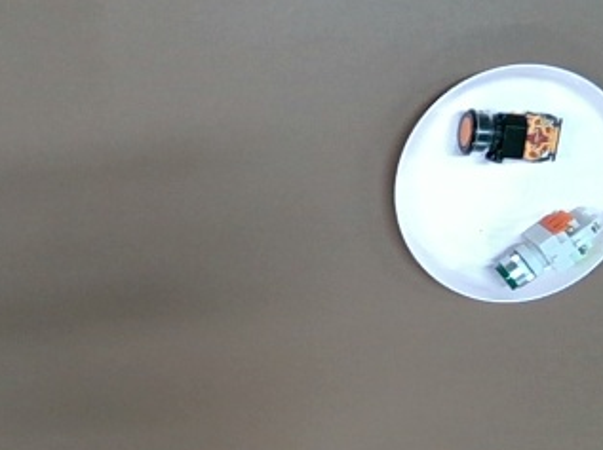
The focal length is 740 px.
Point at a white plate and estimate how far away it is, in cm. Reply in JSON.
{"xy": [465, 207], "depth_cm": 58.0}
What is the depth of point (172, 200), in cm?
58.9
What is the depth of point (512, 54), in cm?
55.3
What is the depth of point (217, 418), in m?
0.639
